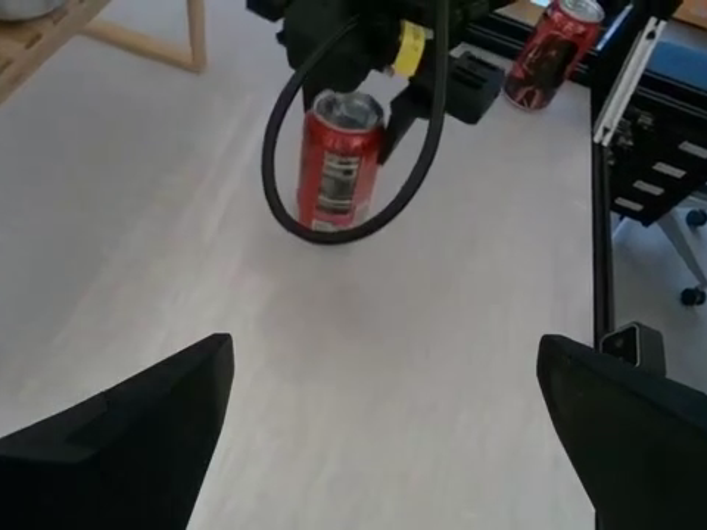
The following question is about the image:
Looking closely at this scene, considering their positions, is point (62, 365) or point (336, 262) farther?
point (336, 262)

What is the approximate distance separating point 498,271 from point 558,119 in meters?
0.272

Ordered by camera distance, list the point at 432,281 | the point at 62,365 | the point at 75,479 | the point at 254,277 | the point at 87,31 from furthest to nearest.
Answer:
1. the point at 87,31
2. the point at 432,281
3. the point at 254,277
4. the point at 62,365
5. the point at 75,479

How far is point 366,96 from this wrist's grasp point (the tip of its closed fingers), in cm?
27.9

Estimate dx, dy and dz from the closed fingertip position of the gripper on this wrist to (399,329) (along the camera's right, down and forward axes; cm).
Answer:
(3.3, 3.6, 30.8)

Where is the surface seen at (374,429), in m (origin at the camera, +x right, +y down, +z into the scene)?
(0.016, 0.128, 0.369)

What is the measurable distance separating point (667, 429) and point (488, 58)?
0.679m

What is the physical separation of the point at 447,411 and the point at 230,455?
0.174m

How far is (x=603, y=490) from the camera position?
0.085 meters

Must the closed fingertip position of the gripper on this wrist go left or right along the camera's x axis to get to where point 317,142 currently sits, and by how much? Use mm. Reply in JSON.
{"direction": "left", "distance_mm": 33}

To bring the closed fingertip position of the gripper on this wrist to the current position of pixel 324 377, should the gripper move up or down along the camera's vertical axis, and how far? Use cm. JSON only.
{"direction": "down", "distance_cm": 7.0}

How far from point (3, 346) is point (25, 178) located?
158 millimetres

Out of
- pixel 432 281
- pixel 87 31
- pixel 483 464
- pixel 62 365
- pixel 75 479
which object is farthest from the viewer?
pixel 87 31

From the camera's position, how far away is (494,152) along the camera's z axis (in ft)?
1.840

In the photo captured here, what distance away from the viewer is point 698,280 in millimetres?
1689

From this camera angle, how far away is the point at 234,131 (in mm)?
490

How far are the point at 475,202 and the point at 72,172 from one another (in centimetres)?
39.5

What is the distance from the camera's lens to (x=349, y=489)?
343 millimetres

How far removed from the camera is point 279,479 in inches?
13.23

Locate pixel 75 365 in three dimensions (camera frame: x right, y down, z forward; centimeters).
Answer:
(-20.5, 7.4, 34.3)

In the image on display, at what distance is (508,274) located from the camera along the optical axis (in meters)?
0.475

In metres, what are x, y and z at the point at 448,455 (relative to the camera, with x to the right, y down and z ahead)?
(0.074, 0.149, 0.372)

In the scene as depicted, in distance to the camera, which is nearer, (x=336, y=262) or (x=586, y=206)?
(x=336, y=262)

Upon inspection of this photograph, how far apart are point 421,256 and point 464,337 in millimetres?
87

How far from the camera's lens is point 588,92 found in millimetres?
668

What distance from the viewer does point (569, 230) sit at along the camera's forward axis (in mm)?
524

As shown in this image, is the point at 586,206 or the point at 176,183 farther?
the point at 586,206
